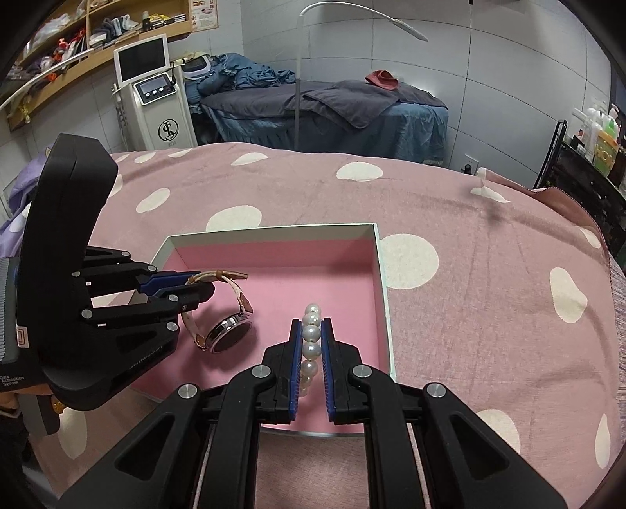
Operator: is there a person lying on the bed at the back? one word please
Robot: no
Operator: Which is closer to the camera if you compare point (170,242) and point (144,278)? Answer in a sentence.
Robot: That would be point (144,278).
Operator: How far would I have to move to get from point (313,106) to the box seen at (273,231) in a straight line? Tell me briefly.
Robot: Roughly 688 mm.
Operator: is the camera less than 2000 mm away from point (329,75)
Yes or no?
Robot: yes
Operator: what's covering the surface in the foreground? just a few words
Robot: a pink cloth with white spots
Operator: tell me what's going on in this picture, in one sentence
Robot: two grippers are handling jewelry over an open pink box, one holding a watch and the other a string of pearl-like beads, with a bed and a white machine in the background.
